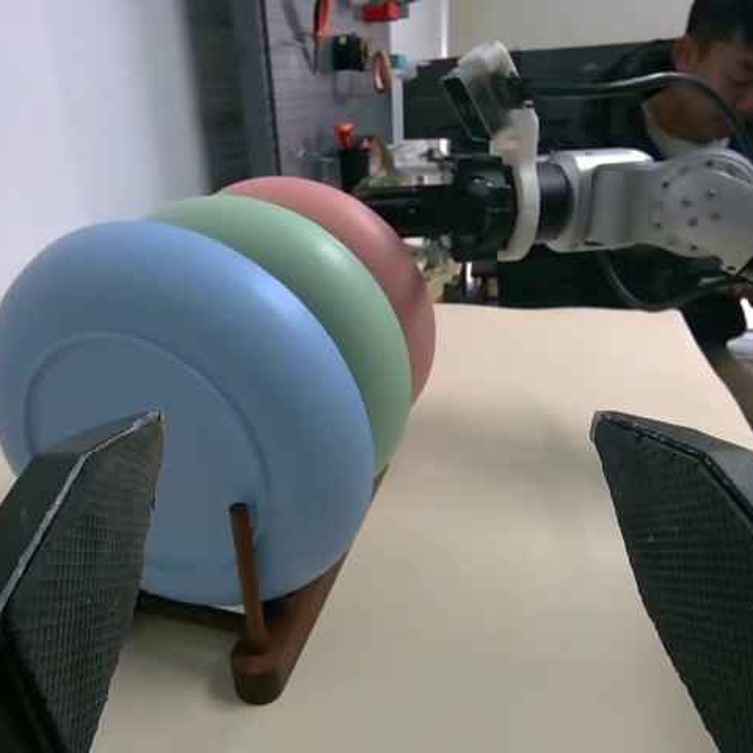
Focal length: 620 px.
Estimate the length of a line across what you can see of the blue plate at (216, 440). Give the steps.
Physical size: about 17.5 cm
Edges: (29, 267), (340, 555)
Size in the image = sqrt((340 - 29)^2 + (555 - 267)^2) = 424 px
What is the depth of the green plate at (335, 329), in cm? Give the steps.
Physical size: about 14.3 cm
Edges: (216, 196), (409, 410)
Size in the image = sqrt((409 - 216)^2 + (410 - 196)^2) = 288 px
Distance from the camera = focal length * physical size / size in the image = 620 * 14.3 / 288 = 30.8 cm
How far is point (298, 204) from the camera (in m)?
0.343
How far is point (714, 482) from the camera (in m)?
0.071
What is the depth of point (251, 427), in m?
0.233
